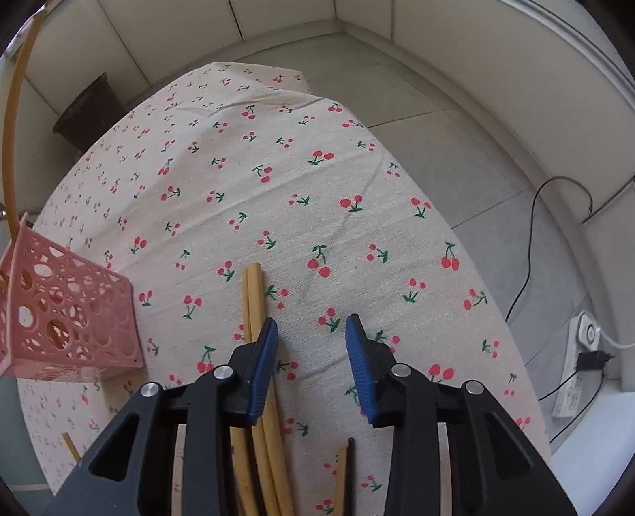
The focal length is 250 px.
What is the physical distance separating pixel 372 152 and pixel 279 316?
12.5 centimetres

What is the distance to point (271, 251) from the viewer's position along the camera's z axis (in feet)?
0.469

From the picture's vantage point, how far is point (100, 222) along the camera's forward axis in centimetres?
16.7

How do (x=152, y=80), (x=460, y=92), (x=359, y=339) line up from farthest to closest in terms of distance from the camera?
1. (x=152, y=80)
2. (x=460, y=92)
3. (x=359, y=339)

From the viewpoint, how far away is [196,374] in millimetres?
122

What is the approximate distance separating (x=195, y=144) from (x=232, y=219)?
88mm

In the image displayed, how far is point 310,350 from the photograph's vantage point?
0.121 meters

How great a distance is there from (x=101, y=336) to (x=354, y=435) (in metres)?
0.151

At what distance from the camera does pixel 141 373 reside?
12.4 cm

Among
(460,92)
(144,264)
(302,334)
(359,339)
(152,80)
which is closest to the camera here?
(359,339)

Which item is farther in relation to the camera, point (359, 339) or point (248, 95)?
point (248, 95)

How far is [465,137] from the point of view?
1.598ft

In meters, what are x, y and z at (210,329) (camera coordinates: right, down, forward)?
(-0.062, 0.041, 0.131)

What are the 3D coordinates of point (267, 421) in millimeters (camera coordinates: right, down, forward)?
(-26, 84, 107)

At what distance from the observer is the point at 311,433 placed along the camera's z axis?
4.16 inches

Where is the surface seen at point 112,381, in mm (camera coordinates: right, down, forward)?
(-154, 92, 123)

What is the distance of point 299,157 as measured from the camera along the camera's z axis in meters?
0.167

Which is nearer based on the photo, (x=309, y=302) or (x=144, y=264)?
(x=309, y=302)

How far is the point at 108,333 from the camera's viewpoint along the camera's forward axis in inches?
4.15

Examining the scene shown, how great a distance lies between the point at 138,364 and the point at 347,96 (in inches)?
27.76

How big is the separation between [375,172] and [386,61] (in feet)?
2.667

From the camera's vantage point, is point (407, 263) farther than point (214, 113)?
No

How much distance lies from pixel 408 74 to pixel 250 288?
2.742ft
